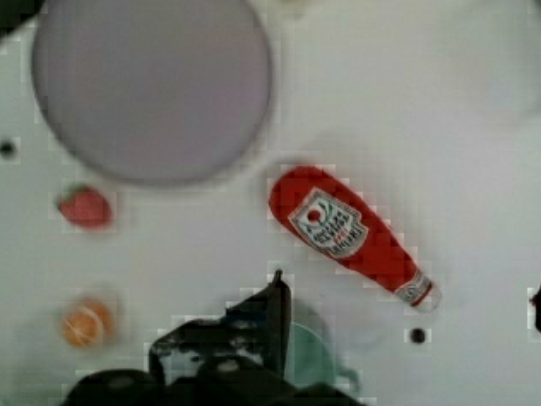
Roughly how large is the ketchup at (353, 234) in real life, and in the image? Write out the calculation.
Real span ≈ 18.8 cm
Endpoints: (279, 179), (430, 292)
Span in the image = √((430 − 279)² + (292 − 179)²) = 189 px
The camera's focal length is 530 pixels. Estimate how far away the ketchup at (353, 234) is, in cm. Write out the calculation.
Depth = focal length × real span / span in the image = 530 × 18.8 / 189 = 52.7 cm
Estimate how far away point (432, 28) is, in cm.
56.8
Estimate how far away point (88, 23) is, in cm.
49.1
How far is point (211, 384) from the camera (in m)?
0.098
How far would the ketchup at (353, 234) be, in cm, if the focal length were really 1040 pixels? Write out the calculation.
Depth = focal length × real span / span in the image = 1040 × 18.8 / 189 = 103.4 cm
